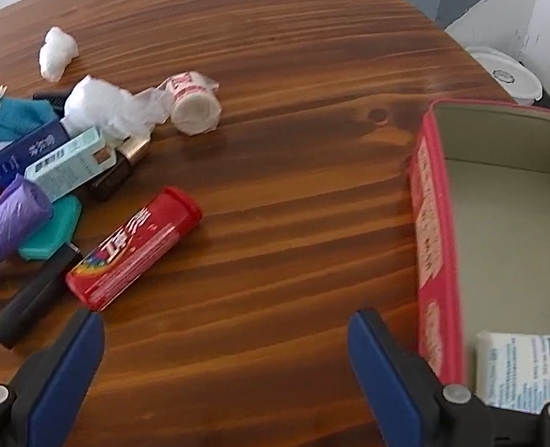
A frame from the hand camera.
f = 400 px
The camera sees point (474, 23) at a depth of 111.5 centimeters.
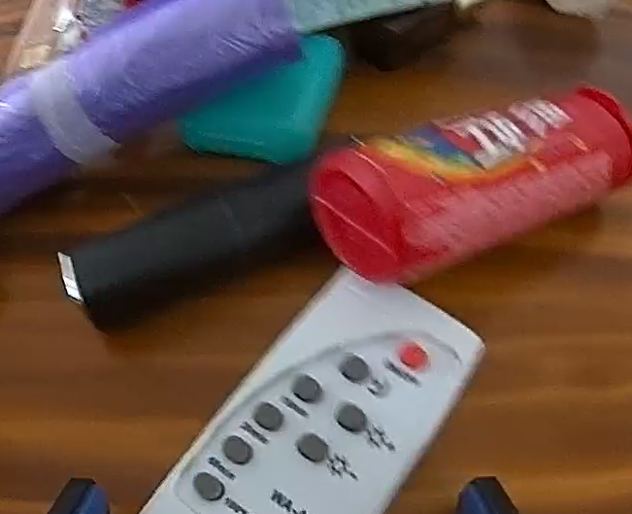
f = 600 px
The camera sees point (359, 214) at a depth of 12.4 centimeters.
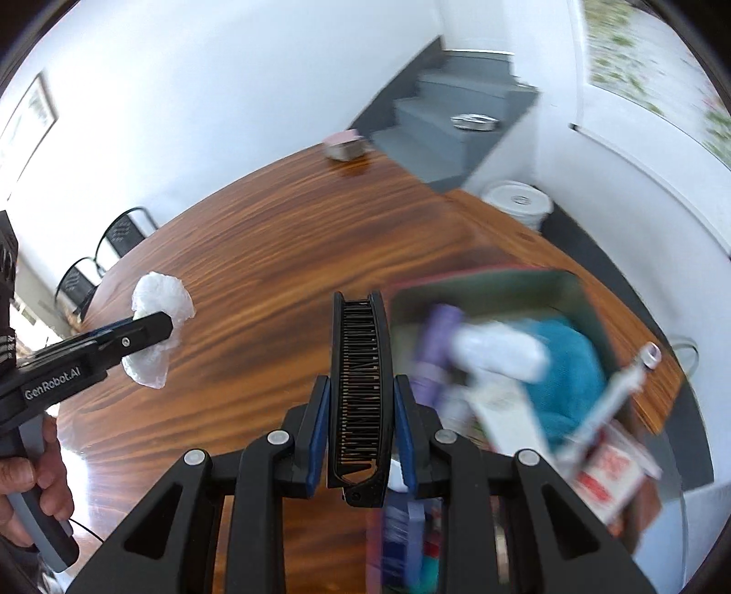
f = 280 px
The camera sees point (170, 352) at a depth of 15.7 centimeters.
